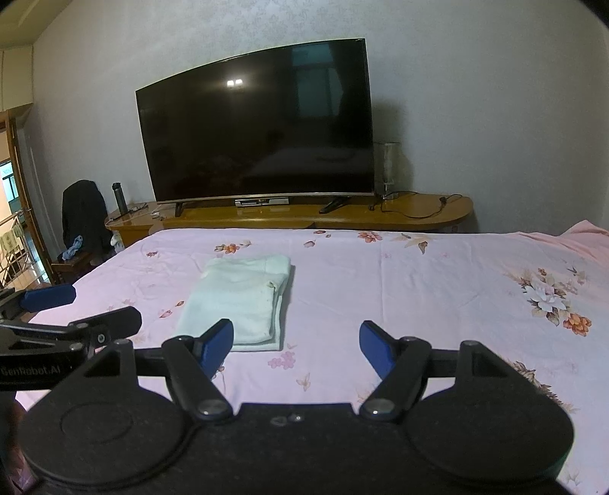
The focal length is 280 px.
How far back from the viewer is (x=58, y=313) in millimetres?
528

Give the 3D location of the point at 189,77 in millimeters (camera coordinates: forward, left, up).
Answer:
(1083, 505, 864)

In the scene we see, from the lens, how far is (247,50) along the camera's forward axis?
46.98 inches

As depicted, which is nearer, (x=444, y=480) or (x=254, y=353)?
(x=444, y=480)

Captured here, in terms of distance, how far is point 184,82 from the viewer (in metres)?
1.100

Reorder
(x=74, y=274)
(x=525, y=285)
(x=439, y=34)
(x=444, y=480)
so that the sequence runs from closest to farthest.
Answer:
(x=444, y=480), (x=525, y=285), (x=439, y=34), (x=74, y=274)

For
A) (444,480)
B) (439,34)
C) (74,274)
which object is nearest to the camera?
(444,480)

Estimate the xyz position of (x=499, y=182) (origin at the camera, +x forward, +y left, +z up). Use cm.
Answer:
(117.1, -106.2, 40.0)

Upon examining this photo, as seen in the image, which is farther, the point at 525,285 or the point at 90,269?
the point at 90,269

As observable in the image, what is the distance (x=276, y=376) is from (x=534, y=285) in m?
0.590

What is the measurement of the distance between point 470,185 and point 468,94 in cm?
47.4

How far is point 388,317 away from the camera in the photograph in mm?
476

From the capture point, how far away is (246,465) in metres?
0.040

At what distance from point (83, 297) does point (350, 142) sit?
43.06 inches

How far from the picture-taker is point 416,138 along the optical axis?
121.4 cm

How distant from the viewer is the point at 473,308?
1.517 ft

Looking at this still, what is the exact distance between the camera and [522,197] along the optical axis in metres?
1.154

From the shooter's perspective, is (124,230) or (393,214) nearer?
(393,214)

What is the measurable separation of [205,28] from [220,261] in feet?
4.721

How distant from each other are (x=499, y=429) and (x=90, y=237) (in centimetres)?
256.7

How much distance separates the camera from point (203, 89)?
3.629ft

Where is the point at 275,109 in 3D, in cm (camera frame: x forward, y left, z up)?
(109.4, 8.7, 63.7)

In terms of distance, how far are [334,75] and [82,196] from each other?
6.993ft
